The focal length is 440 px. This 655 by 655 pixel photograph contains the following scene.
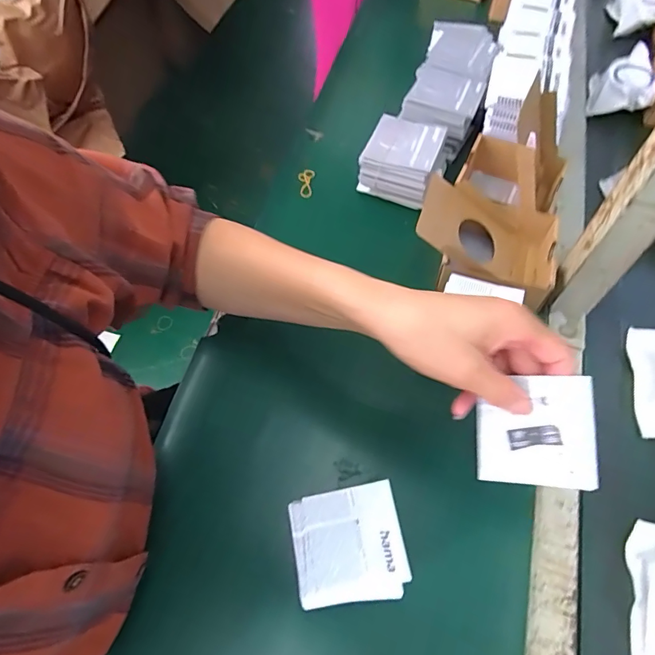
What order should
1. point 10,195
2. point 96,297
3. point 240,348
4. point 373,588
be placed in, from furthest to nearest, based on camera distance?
point 240,348
point 373,588
point 96,297
point 10,195

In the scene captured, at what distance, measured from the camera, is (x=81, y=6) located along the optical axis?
104.0cm

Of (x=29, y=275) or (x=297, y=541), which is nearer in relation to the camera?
(x=29, y=275)

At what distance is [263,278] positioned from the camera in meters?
0.356

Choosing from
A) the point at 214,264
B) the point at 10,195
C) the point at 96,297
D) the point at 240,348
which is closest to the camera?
the point at 10,195

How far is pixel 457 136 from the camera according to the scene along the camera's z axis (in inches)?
22.21

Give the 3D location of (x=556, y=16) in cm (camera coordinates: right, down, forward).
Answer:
(31.4, -42.2, 62.9)

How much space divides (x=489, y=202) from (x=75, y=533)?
1.569 feet

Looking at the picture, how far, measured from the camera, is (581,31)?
0.809 meters

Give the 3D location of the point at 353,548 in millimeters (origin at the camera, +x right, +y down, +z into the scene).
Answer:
(20, 171, 331)

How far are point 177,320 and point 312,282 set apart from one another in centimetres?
108.0

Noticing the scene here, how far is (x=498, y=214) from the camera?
495 millimetres

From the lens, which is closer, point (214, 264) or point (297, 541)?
point (297, 541)

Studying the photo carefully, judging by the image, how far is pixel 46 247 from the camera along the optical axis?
0.248 metres

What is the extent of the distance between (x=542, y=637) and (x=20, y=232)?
451mm

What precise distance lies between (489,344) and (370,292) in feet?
0.278

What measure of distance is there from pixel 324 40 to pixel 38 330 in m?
1.131

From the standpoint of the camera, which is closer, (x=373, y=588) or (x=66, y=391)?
(x=66, y=391)

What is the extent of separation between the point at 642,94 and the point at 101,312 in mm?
735

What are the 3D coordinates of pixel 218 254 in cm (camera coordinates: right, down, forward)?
(-9.0, -5.9, 37.1)

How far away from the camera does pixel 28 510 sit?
0.225 m

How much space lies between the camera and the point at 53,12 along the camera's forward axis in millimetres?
1024

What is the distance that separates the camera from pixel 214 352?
479 millimetres
